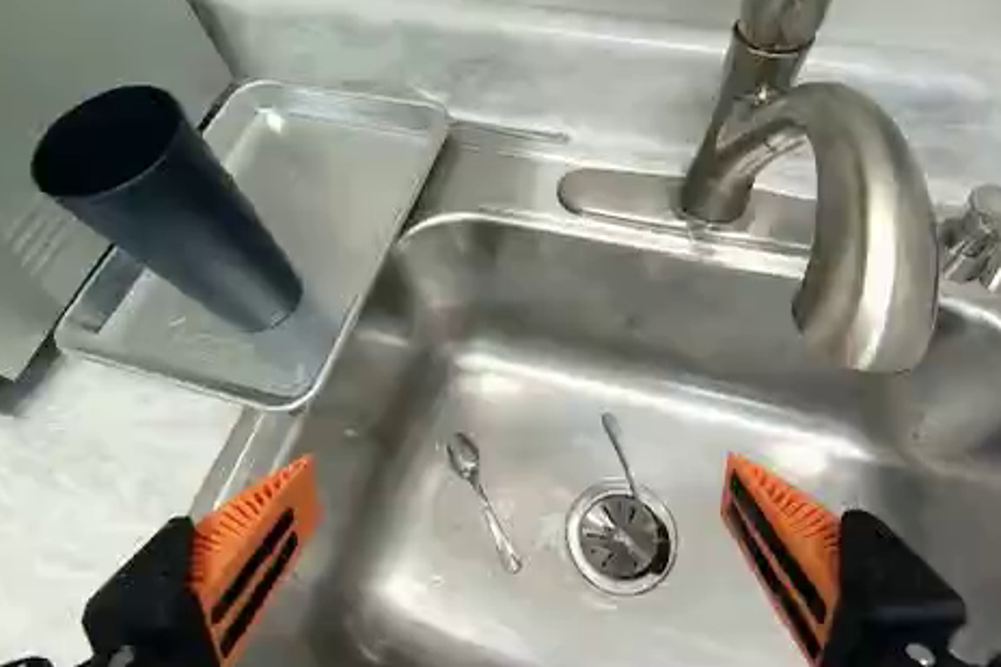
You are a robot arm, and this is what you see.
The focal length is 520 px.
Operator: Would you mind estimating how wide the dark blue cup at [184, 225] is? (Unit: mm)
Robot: Around 85 mm
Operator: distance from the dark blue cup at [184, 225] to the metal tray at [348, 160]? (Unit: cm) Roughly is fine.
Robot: Around 23 cm
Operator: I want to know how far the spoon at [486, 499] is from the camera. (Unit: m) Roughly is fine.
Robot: Around 0.56 m
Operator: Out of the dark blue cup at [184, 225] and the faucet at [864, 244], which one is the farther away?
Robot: The dark blue cup
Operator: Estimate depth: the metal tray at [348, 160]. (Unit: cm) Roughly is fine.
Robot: Around 50 cm
